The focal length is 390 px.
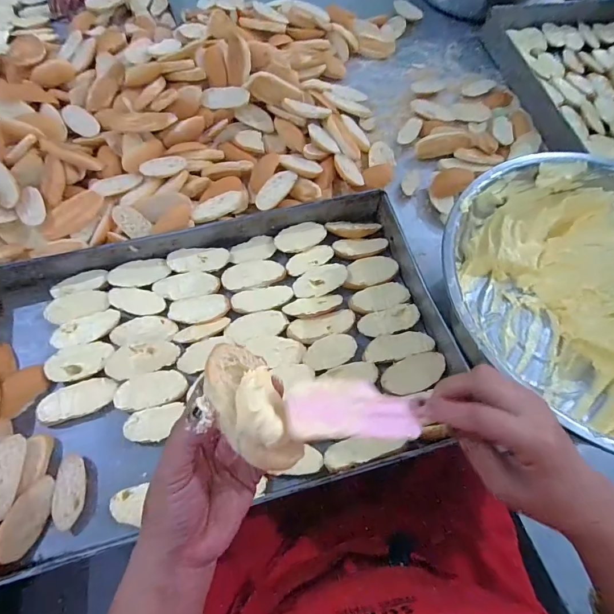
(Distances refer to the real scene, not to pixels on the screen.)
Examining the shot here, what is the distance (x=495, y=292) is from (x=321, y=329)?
27.4 cm

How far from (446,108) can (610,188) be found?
13.04 inches

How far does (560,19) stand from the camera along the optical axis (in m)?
0.874

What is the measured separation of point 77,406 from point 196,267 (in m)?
0.235

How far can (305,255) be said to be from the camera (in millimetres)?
582

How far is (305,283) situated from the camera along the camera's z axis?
1.850 feet

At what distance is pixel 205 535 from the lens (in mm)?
262

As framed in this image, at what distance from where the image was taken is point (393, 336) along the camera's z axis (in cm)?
53.1

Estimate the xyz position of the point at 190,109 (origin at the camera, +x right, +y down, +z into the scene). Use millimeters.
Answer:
(-204, -343, 661)

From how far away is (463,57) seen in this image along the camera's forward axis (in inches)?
33.33

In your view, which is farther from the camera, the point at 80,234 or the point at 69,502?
the point at 80,234

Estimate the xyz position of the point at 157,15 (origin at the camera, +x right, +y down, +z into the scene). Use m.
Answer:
(-0.338, -0.658, 0.853)

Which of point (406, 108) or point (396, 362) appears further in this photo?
point (406, 108)

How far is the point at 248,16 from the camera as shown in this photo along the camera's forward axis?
779 mm

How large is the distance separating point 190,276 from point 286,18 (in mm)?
619

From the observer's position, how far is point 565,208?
1.849 feet

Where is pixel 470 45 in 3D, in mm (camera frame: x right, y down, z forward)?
(362, -581, 858)

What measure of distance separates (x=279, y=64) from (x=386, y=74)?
0.266 m

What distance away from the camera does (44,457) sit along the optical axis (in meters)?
0.447

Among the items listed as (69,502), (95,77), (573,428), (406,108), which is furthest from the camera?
(406,108)

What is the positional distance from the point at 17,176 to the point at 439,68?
33.13 inches

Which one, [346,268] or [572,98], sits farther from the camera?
[572,98]

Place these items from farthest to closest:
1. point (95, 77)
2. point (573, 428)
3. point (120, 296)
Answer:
point (95, 77), point (120, 296), point (573, 428)
